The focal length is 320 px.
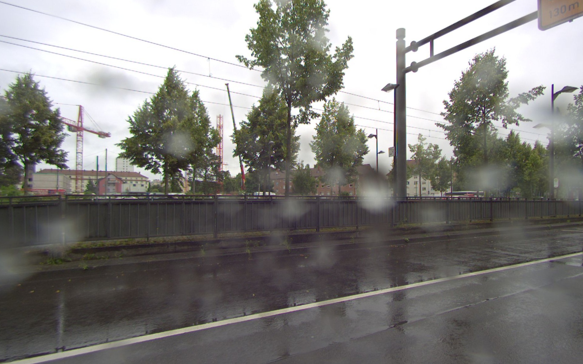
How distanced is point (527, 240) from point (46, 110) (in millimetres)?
32217

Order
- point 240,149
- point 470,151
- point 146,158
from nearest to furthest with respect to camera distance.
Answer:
point 470,151
point 146,158
point 240,149

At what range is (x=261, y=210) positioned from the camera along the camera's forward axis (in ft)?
26.0

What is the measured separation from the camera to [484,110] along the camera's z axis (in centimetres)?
1350

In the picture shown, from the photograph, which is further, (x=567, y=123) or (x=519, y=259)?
(x=567, y=123)

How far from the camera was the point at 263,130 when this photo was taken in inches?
1202

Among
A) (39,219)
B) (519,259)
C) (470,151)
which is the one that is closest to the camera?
(39,219)

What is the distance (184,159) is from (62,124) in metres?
9.78

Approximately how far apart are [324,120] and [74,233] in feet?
60.7

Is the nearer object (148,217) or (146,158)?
(148,217)

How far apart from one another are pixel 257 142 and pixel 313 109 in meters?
23.7

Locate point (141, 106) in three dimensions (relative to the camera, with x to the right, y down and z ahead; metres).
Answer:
(-13.13, -6.31, 28.13)

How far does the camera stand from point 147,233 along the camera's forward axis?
21.4 ft

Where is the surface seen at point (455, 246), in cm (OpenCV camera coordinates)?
(607, 231, 1171)

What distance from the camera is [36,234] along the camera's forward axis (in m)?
5.76

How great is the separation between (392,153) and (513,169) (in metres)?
58.8

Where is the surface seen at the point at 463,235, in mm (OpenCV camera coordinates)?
(5860, 1744, 10755)

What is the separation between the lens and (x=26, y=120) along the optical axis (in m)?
24.2

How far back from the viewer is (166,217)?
6.85 m

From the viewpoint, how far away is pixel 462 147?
1384 centimetres

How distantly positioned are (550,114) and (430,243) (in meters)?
11.2

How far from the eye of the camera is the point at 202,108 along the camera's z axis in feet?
62.8

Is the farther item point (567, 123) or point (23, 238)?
point (567, 123)
